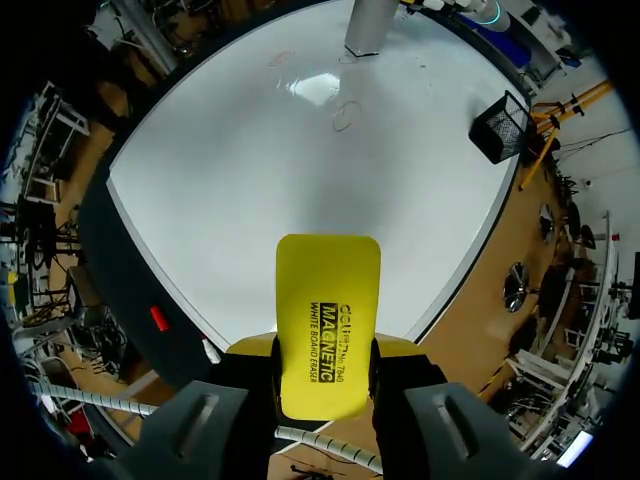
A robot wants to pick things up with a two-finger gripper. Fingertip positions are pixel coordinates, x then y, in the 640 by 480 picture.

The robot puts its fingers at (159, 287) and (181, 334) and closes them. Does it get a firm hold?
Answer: No

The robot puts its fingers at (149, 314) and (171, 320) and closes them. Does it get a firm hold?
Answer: No

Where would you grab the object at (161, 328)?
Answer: [[151, 299], [168, 336]]

